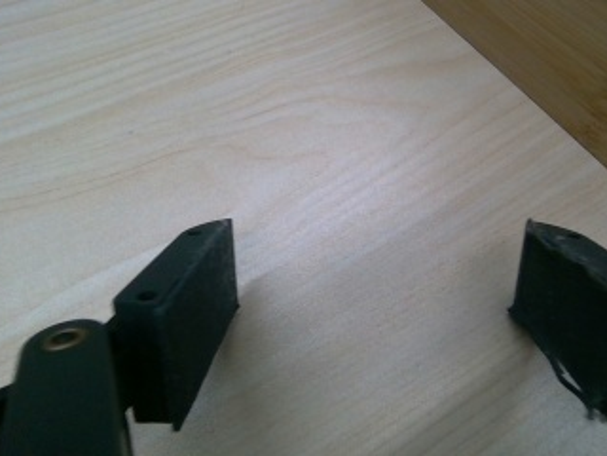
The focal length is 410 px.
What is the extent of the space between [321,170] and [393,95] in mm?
39

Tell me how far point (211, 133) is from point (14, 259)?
0.064m

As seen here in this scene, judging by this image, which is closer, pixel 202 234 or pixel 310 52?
pixel 202 234

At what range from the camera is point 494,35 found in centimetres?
13.4

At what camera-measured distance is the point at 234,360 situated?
9.9 cm

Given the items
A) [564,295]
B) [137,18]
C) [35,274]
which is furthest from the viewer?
[137,18]

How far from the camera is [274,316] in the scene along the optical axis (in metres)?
0.103

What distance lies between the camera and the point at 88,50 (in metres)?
0.160

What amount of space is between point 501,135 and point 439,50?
4.4cm

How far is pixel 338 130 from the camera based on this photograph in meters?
0.131

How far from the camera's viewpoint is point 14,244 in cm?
12.0

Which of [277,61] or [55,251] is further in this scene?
[277,61]

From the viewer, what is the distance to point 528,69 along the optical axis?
127mm

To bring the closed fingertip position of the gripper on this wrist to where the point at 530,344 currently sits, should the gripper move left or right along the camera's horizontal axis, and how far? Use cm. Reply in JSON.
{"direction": "right", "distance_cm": 3.3}

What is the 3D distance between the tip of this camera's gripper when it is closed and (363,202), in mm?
16

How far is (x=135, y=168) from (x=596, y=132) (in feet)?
0.455

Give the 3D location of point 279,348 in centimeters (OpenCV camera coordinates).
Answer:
(-0.5, 2.9, 9.9)

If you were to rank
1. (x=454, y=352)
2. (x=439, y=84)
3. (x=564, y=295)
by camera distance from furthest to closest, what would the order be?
(x=439, y=84) → (x=454, y=352) → (x=564, y=295)

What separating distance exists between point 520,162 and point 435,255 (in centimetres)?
4.3

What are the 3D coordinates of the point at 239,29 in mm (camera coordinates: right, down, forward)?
(-24, -76, 160)

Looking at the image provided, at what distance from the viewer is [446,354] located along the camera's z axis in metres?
0.095

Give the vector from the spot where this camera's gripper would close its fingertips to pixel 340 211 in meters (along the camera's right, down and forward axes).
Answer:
(-0.010, -0.012, 0.005)

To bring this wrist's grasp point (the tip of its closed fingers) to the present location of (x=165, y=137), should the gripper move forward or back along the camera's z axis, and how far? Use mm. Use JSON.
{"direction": "forward", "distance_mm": 24}

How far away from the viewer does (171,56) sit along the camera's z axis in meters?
0.155

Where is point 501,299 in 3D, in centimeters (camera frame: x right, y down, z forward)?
(5.0, 1.8, 10.0)

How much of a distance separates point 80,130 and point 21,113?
2.3 centimetres

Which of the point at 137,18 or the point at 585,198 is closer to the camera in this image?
the point at 585,198
